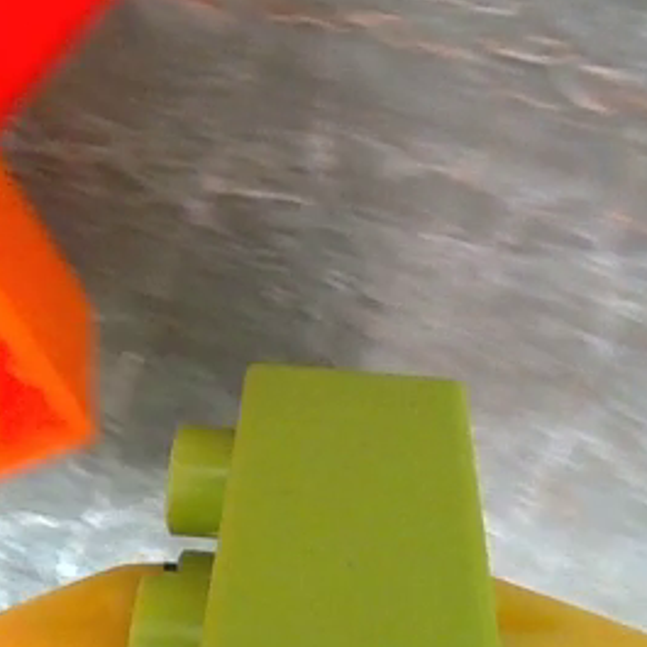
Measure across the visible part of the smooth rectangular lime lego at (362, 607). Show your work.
Actual size ≈ 1.9 cm
Endpoints: (208, 607), (494, 607)
Apparent size = 494 - 208 = 286 px
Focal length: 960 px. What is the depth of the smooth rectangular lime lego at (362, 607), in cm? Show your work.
Distance = focal length × actual size / apparent size = 960 × 1.9 / 286 = 6.4 cm
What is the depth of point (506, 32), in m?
0.09
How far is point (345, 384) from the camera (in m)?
0.08
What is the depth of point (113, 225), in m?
0.09
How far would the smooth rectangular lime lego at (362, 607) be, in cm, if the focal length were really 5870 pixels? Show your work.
Distance = focal length × actual size / apparent size = 5870 × 1.9 / 286 = 39.0 cm
